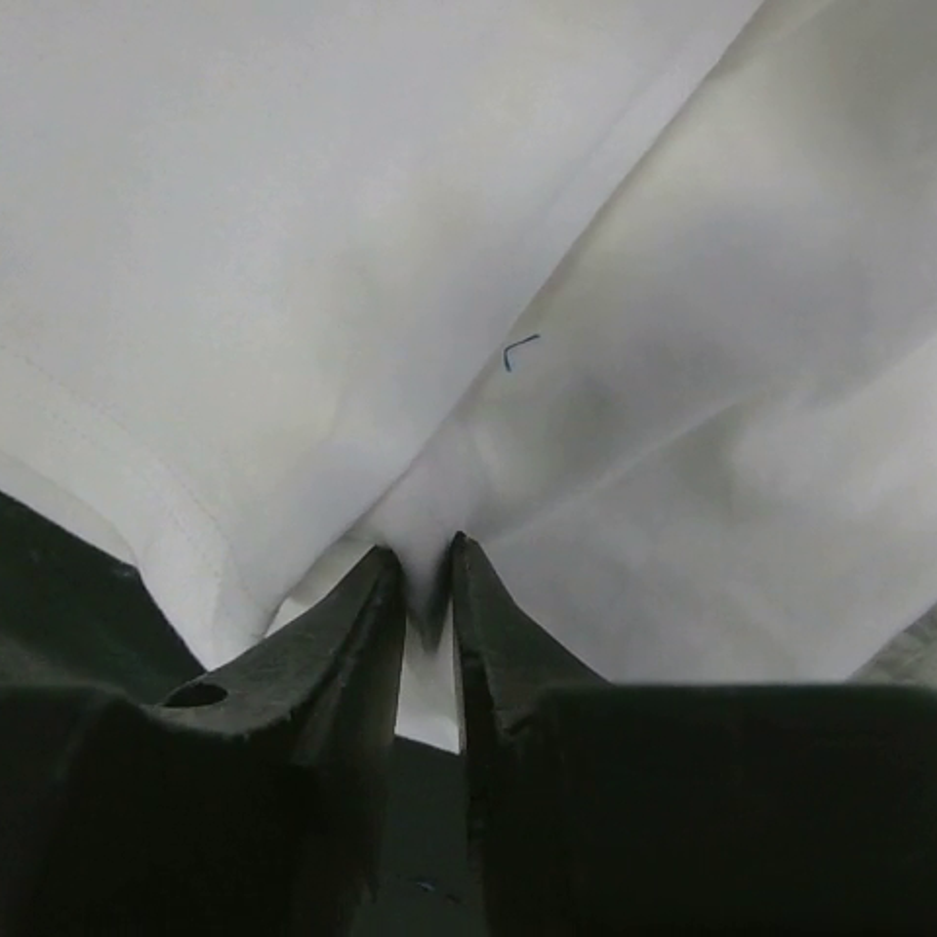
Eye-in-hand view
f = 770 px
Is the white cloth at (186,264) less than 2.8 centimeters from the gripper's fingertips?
no
